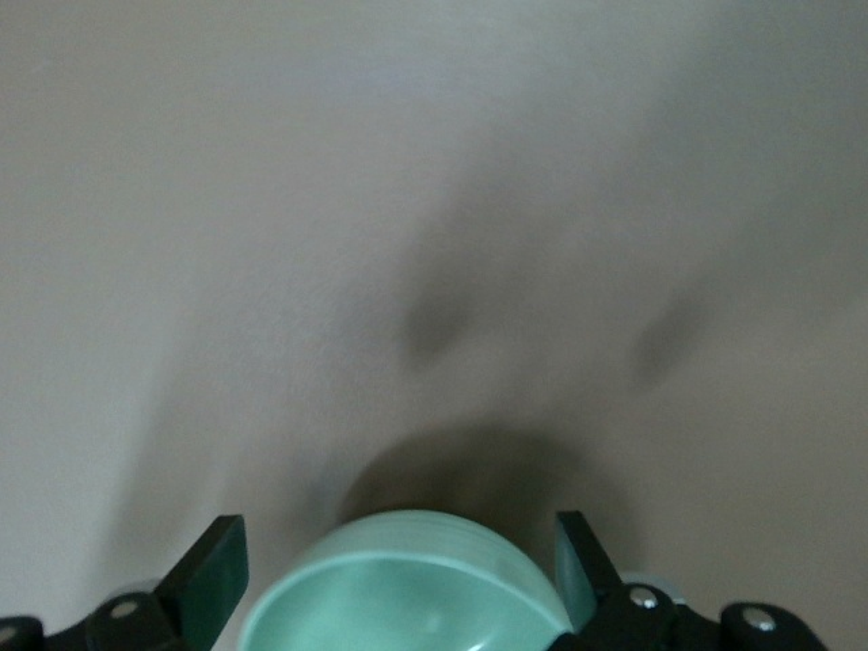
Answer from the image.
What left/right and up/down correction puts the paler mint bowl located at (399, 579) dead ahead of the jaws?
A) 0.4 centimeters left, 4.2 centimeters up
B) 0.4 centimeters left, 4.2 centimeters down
B) 0.4 centimeters left, 4.2 centimeters down
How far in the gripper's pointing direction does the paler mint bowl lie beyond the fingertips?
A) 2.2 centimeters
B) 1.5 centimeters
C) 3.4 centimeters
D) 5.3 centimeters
C) 3.4 centimeters
